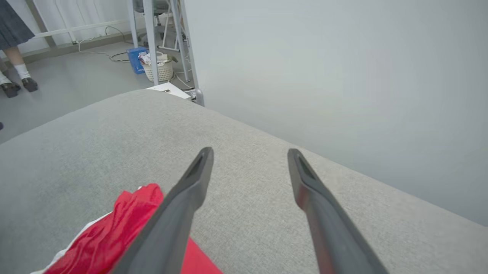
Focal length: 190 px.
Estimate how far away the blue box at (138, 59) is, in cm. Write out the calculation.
Real span ≈ 22.6 cm
Endpoints: (136, 47), (141, 73)
Span in the image = √((141 − 136)² + (73 − 47)²) = 26 px
Distance = focal length × real span ÷ span in the image = 190 × 22.6 ÷ 26 = 165.2 cm
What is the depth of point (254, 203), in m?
0.272
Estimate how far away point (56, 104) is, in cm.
137.8
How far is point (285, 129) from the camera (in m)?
0.631
